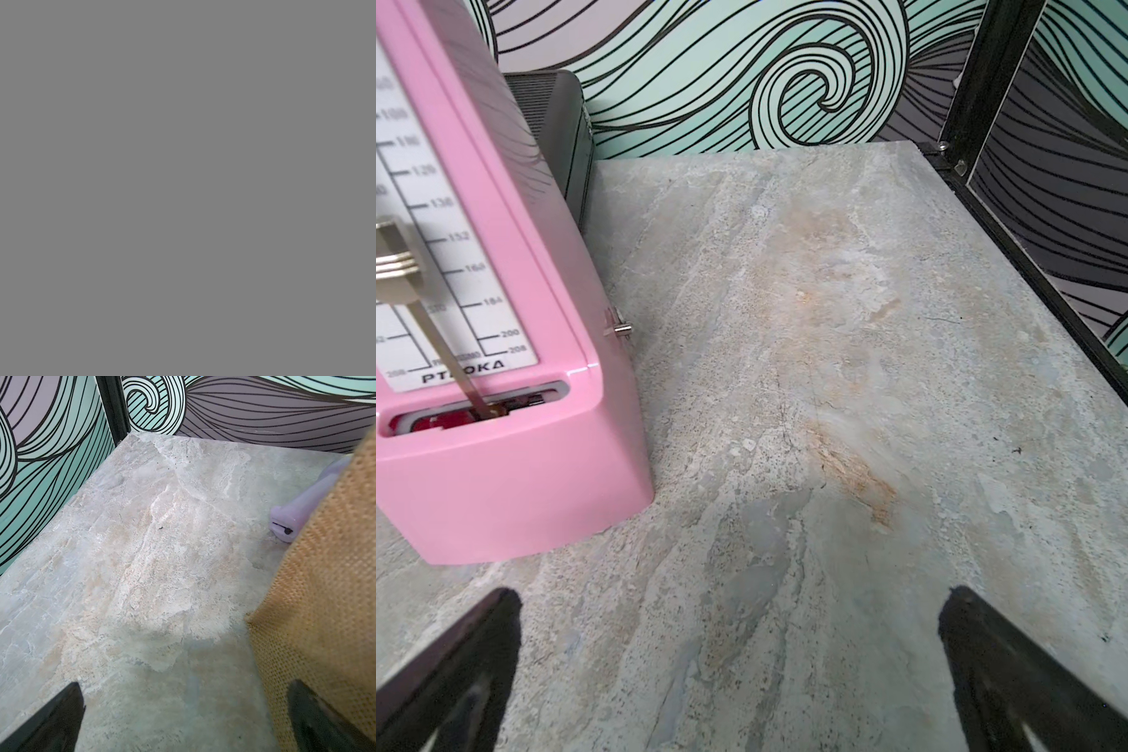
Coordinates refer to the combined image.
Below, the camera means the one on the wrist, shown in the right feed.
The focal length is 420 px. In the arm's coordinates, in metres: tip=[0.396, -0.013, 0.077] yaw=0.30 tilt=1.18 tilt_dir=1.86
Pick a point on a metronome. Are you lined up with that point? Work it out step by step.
Metronome: at (473, 469)
Spot straight below the gripper: (717, 673)
Offset right in the image ≈ -0.088 m
Offset up in the image ≈ 0.049 m
Image right, in the arm's axes = (cos(yaw), sin(yaw)) = (cos(0.30), sin(0.30)) = (0.955, 0.296)
Image up, in the arm's axes = (-sin(yaw), cos(yaw)) = (-0.296, 0.955)
Move = offset right × image right + offset up × image up = -0.088 × (0.955, 0.296) + 0.049 × (-0.296, 0.955) = (-0.099, 0.021) m
Goal = tip + move = (0.396, -0.013) + (-0.099, 0.021) = (0.297, 0.008) m
Length of the move = √((-0.099)² + 0.021²) = 0.101 m
Lined up (within 0.02 m)? 0.101 ≥ 0.02, so no
